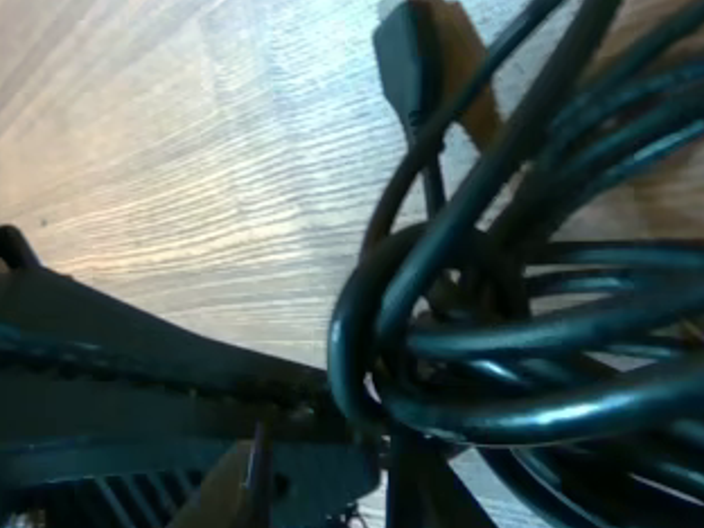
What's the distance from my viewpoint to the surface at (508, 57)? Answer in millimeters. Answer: about 174 mm
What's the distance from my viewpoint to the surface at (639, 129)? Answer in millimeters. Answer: about 150 mm
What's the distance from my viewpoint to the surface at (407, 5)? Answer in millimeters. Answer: about 190 mm
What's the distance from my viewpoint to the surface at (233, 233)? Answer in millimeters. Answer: about 300 mm
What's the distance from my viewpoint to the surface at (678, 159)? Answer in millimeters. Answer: about 161 mm
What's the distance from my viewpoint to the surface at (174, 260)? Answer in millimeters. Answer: about 342 mm
